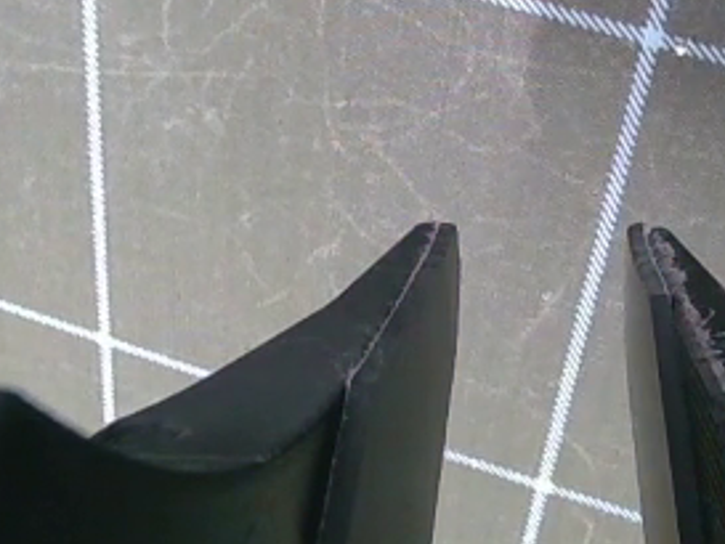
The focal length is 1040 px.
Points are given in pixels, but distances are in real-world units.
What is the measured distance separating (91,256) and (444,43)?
0.11m

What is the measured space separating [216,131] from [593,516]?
115 mm

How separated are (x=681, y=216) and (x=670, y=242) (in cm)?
5.4

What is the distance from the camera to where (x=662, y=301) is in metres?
0.11

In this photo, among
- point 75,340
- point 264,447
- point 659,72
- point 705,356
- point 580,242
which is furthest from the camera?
point 75,340

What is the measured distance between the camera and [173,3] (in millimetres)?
203

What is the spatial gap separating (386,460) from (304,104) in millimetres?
122

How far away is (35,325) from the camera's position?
0.888ft

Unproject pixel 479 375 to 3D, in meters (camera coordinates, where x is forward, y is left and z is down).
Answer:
(0.223, -0.025, 0.022)

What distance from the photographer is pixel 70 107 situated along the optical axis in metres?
0.23

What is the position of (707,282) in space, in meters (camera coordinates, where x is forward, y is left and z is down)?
(0.116, -0.039, 0.002)

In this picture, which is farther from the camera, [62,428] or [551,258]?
[551,258]

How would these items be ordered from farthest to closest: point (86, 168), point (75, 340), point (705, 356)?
point (75, 340) → point (86, 168) → point (705, 356)

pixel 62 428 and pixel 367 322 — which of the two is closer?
pixel 62 428

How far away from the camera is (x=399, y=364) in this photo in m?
0.10

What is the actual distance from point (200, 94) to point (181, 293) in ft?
0.17

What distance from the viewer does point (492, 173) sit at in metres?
0.19

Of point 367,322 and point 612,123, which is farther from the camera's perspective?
point 612,123

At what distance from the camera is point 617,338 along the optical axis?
0.20 meters

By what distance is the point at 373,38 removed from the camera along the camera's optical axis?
0.618ft

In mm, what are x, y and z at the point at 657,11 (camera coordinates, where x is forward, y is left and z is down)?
(163, -48, -43)

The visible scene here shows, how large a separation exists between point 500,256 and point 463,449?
0.05m

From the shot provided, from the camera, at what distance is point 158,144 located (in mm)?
224
